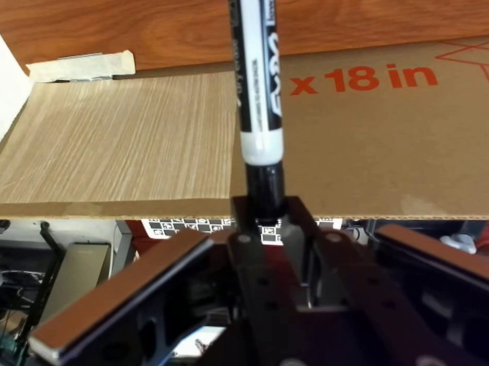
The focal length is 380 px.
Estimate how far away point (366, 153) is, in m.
0.273
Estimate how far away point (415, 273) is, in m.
0.117
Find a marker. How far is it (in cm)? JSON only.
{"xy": [254, 73], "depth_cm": 13.8}
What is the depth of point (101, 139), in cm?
33.7
